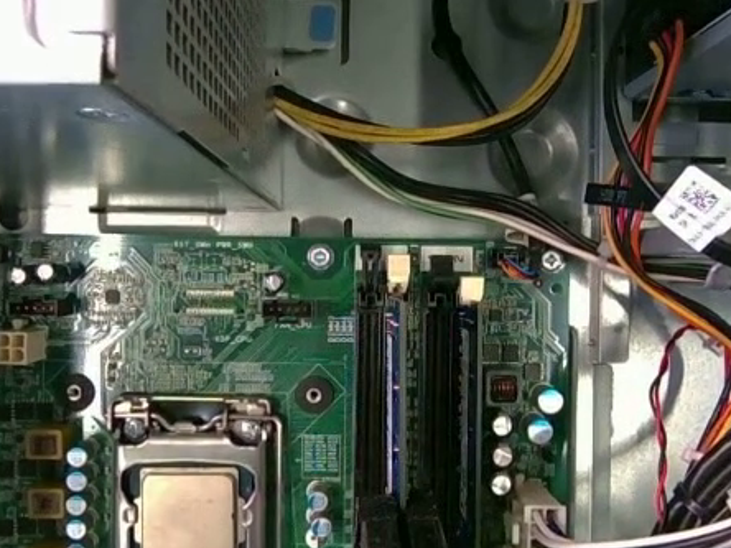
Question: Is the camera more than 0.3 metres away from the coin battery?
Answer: can't see any coin battery

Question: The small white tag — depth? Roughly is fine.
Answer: 0.13 metres

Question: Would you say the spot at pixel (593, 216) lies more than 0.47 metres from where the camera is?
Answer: no

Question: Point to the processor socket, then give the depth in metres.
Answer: (188, 514), 0.20 metres

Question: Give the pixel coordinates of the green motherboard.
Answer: (234, 310)

